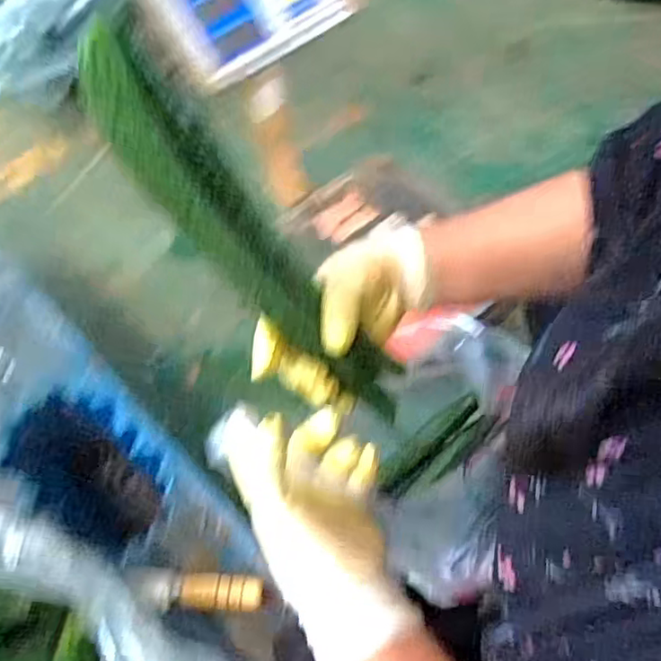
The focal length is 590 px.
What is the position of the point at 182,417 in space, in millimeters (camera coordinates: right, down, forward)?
(-216, 136, 912)

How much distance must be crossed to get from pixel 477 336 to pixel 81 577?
439 millimetres

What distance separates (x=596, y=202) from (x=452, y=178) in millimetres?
796

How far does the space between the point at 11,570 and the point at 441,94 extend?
3.856 feet

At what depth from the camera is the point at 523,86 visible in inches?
52.69

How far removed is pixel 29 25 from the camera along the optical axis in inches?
43.92

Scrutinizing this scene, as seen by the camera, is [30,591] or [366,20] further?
[366,20]

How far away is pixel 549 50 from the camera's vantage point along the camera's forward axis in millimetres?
1372

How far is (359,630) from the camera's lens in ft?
1.01

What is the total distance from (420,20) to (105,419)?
1.14 metres

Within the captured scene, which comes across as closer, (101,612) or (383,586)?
(383,586)

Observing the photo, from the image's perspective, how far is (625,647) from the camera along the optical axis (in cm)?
17.9

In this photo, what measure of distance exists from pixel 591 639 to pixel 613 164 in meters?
0.31

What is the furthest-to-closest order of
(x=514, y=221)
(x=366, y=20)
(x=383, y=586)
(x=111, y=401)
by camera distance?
(x=366, y=20), (x=111, y=401), (x=514, y=221), (x=383, y=586)

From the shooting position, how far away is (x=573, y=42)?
54.28 inches

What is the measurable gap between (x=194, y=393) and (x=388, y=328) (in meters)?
0.52

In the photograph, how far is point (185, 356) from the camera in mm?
935

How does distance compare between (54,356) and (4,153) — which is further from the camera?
(4,153)

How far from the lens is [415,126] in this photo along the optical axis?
4.173 feet

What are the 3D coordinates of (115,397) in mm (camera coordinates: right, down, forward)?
(-259, 89, 762)

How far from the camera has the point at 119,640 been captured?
0.46m

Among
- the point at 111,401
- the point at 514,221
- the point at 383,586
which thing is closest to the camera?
the point at 383,586

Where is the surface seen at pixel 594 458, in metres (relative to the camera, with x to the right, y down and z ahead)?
(0.099, 0.048, 0.207)
